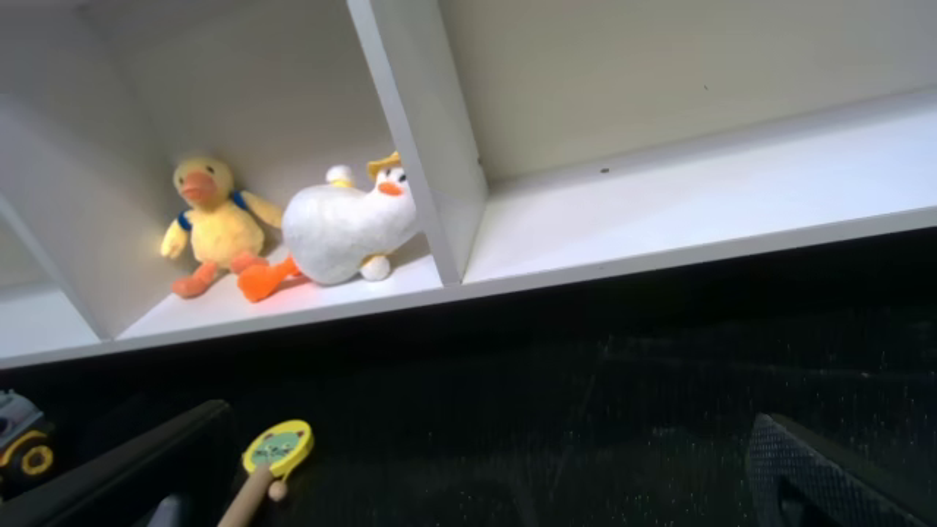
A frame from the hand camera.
If I'm looking through this camera, how far away is the white goose plush at (x=344, y=226)? A rough figure will do.

I'd estimate 34 centimetres.

How far is the yellow duck plush at (x=213, y=220) from where the fingertips are? A rough figure will do.

It's 43 centimetres.

Is the white goose plush at (x=344, y=226) to the gripper's left or to its right?

That's left.

